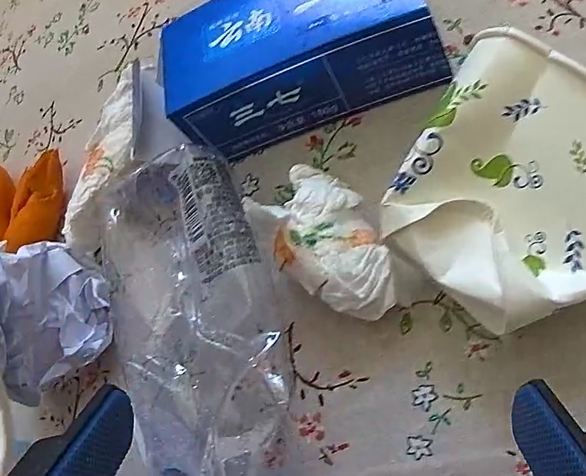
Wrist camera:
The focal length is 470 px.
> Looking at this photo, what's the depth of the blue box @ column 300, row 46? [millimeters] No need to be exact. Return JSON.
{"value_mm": 159}
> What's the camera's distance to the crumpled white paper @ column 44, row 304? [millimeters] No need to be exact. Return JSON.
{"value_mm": 190}
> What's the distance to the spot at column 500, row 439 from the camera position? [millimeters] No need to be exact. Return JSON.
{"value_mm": 138}
